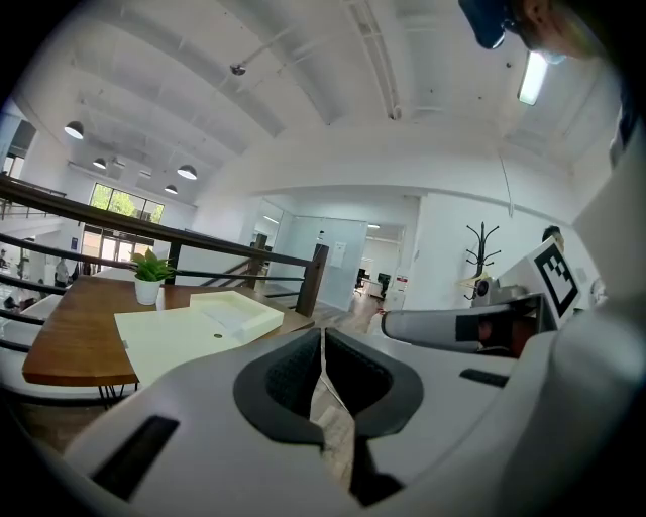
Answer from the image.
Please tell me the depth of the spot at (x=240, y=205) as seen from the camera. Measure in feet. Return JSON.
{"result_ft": 11.0}

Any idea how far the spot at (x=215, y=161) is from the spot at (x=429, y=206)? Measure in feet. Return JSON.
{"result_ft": 18.3}

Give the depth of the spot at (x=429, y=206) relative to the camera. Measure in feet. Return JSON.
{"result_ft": 5.3}

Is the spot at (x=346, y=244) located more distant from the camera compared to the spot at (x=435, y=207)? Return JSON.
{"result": true}

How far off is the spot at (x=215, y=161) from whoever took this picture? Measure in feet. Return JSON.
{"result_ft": 12.2}

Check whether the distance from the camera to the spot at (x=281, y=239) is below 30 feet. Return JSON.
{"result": true}

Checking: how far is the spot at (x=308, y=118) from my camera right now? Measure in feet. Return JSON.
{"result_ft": 7.9}

